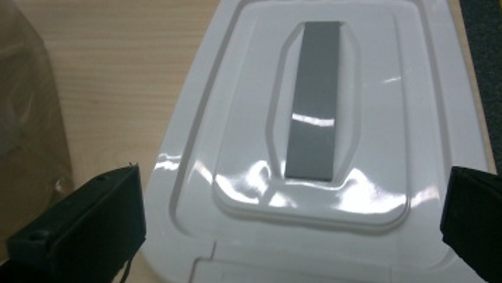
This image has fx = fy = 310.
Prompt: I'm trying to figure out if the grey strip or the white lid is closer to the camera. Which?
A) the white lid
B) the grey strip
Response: A

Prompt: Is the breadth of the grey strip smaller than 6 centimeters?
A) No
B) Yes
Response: B

